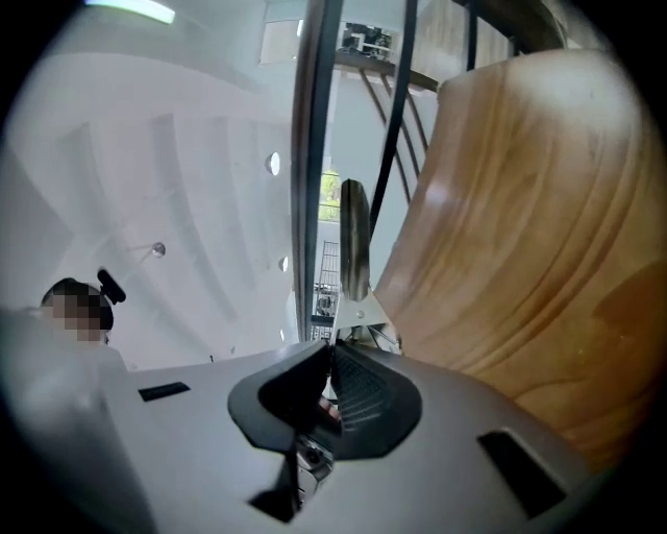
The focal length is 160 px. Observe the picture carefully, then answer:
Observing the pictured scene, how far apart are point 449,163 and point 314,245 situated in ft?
1.444

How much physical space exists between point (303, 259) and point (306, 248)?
0.043 meters

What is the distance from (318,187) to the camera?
15.97 inches

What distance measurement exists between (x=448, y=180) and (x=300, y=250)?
1.487 ft

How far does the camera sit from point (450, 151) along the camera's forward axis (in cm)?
18.8

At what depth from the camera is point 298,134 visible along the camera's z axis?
0.303m

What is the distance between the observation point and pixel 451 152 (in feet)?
0.611

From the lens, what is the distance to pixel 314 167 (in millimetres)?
367

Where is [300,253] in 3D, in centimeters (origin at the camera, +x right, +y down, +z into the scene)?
(-12.0, -4.4, 53.9)

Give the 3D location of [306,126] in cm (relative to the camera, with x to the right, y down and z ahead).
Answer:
(-6.6, -32.8, 29.5)

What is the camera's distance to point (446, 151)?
19.8cm

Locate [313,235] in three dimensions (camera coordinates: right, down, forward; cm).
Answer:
(-7.2, -10.3, 50.8)

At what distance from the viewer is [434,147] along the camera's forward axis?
0.229m

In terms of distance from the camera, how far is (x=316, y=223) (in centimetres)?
48.5

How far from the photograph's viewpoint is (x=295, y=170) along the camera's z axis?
0.362 metres
